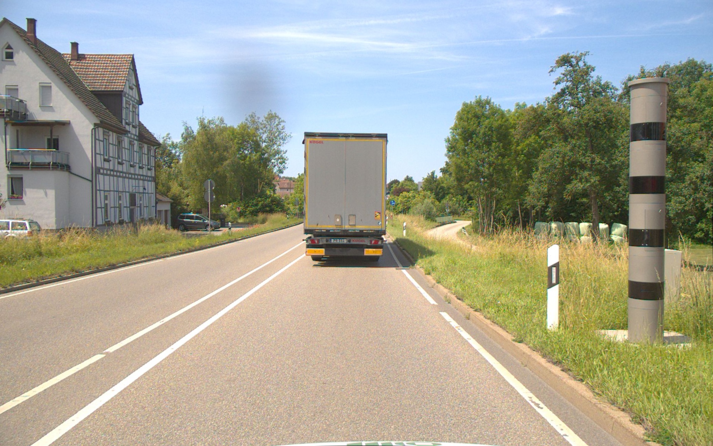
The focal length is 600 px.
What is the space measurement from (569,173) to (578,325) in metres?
42.1

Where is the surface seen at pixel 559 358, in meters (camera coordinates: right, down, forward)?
(1.96, 1.31, 5.95)

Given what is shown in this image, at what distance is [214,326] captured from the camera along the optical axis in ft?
27.2

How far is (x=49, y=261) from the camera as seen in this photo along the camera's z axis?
52.7ft

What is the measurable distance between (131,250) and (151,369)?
50.4 ft

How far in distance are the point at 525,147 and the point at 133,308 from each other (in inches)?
2149

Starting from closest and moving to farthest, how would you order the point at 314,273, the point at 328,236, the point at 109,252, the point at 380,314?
the point at 380,314 < the point at 314,273 < the point at 109,252 < the point at 328,236

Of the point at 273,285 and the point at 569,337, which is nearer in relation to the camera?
the point at 569,337

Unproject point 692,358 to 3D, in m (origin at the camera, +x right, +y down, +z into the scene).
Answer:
(2.98, 1.20, 5.41)

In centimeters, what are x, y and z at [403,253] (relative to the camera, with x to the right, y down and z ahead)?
(174, 136, 2531)

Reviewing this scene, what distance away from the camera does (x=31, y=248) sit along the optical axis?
1636cm

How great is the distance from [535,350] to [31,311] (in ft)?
25.8

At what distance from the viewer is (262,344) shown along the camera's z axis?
7.29 meters

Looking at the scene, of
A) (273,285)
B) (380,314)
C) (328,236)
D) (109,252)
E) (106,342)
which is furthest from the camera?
(328,236)

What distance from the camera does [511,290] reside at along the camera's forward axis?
10.1 metres

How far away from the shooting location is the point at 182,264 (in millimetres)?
18676

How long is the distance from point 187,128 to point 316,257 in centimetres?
6402

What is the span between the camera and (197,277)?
15082mm

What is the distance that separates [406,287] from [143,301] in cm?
556

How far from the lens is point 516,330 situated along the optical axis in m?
7.48

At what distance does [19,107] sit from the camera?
39525mm

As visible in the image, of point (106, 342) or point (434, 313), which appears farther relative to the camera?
point (434, 313)

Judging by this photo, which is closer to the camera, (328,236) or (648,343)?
(648,343)
